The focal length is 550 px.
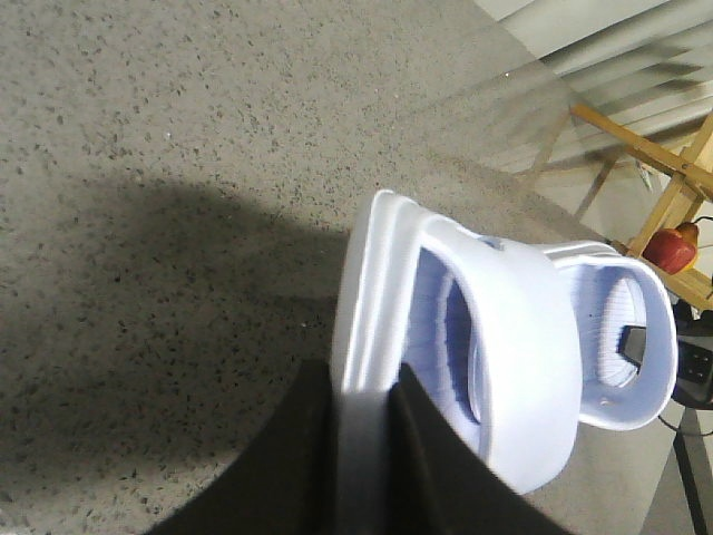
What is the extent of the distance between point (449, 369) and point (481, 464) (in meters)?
0.107

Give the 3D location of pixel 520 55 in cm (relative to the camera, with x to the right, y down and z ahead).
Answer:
(21.3, -24.8, 72.0)

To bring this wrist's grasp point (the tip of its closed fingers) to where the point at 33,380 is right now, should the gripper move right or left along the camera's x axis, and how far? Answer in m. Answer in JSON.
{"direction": "left", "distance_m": 0.096}

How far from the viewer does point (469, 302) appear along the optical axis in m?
0.142

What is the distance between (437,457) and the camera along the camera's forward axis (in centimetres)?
7.8

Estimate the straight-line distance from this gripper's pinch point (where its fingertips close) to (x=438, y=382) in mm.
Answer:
69

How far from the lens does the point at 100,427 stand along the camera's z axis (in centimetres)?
17.8

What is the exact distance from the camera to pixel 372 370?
10.4cm

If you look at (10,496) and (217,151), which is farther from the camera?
(217,151)

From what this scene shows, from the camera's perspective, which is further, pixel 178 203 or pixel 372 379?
pixel 178 203

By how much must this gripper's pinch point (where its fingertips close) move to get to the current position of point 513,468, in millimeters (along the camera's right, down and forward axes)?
(40, 24, 26)

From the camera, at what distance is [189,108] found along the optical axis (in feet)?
0.780

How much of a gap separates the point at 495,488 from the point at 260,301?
0.606ft

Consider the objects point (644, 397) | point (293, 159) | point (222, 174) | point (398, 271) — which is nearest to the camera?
point (398, 271)

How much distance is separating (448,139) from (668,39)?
1.727ft

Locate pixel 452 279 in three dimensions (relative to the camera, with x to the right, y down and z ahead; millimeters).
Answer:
(32, 11, 185)

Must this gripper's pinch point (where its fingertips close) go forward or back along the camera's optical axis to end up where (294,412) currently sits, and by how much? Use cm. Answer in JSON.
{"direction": "back", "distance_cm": 2.7}

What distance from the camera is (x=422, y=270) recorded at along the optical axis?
18.0 centimetres

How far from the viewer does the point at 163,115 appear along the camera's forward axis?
225 mm

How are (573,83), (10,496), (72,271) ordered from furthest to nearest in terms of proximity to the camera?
1. (573,83)
2. (72,271)
3. (10,496)

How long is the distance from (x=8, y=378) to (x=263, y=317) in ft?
0.341

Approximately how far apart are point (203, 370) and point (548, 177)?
596 mm

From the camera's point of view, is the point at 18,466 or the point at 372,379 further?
the point at 18,466

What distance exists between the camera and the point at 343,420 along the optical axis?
97 mm

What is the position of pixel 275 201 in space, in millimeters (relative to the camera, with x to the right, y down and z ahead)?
(-40, -22, 270)

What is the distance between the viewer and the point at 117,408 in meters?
0.183

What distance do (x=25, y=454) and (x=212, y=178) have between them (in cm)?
12.4
